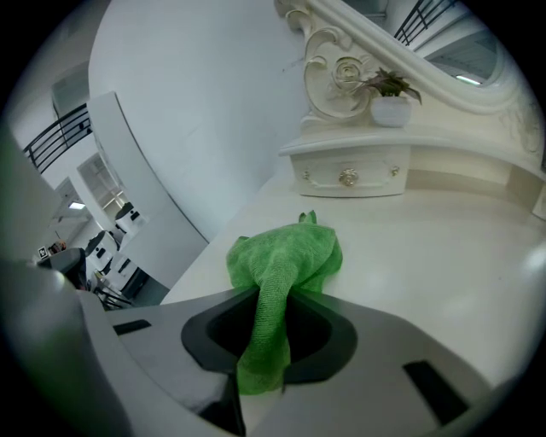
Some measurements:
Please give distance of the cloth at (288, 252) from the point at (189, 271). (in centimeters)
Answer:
approx 18 centimeters
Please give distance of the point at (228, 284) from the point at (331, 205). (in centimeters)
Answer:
approx 18 centimeters
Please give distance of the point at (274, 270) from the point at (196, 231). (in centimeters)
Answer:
approx 130 centimeters
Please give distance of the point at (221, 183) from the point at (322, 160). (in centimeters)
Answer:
approx 48 centimeters
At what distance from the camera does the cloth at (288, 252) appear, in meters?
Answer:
Its depth is about 0.11 meters.
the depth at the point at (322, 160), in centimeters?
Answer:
Looks like 17 centimeters.
